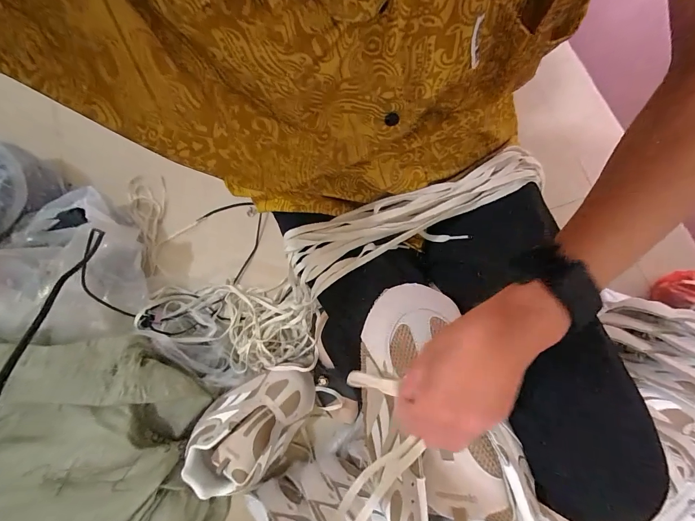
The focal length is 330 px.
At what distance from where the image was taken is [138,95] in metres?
0.194

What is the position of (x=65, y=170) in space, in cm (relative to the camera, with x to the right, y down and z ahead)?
(-68.4, -22.1, 80.8)

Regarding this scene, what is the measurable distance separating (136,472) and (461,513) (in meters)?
0.534

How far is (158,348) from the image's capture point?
0.617 meters

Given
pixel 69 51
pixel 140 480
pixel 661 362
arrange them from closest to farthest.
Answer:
pixel 69 51
pixel 661 362
pixel 140 480

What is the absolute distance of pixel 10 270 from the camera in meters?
0.597

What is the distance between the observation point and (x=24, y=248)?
603mm

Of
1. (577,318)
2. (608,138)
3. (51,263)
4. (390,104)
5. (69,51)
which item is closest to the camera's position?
(69,51)

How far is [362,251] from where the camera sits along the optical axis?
0.351 metres

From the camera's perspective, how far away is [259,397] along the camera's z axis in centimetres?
61.6

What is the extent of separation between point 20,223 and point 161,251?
23.8 centimetres

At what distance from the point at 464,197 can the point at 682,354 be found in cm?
43.0

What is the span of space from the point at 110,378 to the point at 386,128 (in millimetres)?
620

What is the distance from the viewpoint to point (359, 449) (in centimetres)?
57.2

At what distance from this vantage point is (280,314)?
0.675m

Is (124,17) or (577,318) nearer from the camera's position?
(124,17)

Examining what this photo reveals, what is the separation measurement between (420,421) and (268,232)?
58.9cm

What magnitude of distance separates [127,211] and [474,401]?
31.90 inches

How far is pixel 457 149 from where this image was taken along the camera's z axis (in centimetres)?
34.2

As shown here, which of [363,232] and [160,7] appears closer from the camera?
[160,7]

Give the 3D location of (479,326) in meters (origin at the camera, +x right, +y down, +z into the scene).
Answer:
(0.087, 0.044, 0.218)

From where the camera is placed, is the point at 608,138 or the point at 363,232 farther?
the point at 608,138

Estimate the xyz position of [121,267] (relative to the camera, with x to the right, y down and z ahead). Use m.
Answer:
(-0.436, 0.013, 0.642)
